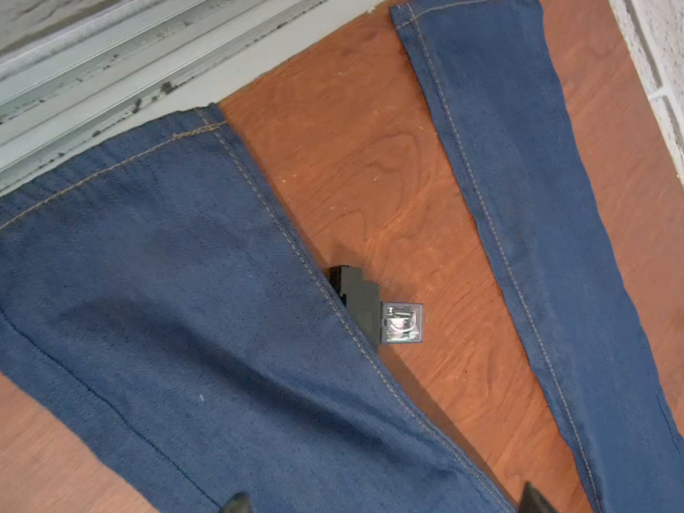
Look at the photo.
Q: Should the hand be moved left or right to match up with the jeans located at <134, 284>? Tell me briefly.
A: With the gripper as reference, the jeans located at <134, 284> sits to the left.
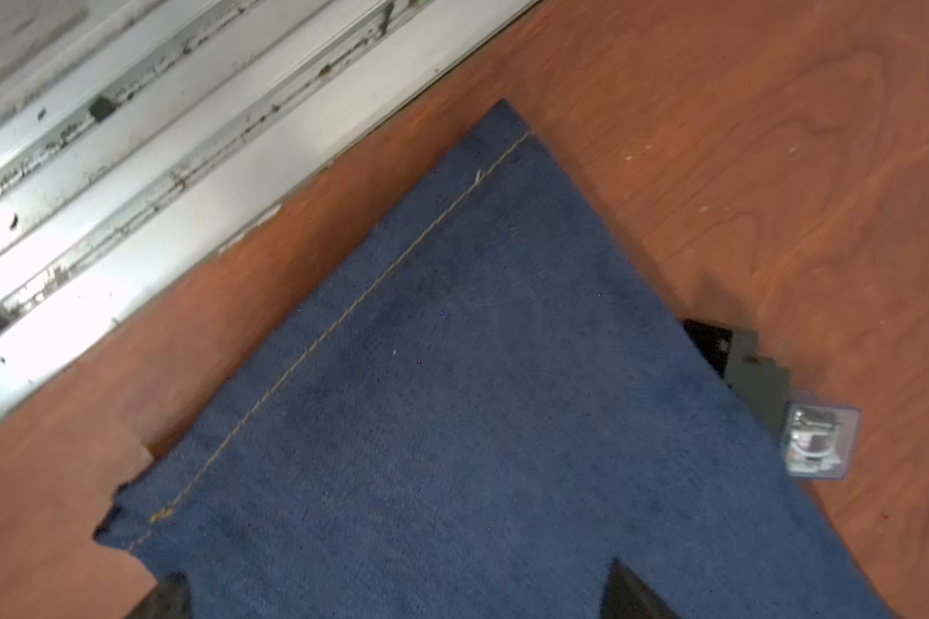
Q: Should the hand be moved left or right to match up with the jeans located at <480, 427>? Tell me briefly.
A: With the gripper as reference, the jeans located at <480, 427> sits to the right.
